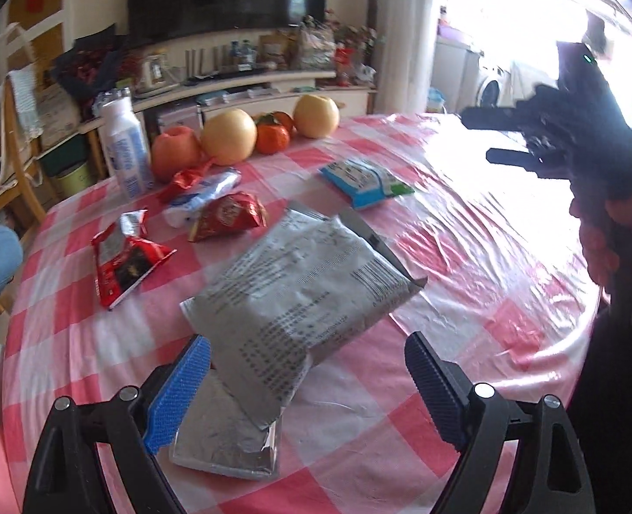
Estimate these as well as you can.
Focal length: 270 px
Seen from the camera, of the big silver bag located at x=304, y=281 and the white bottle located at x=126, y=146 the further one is the white bottle.
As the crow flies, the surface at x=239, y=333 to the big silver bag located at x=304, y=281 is 2.1 in.
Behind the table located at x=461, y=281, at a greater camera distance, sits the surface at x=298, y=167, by 5.1 in.
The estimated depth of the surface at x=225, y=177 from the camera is 10.6 in.
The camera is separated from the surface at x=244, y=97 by 48.2 in.
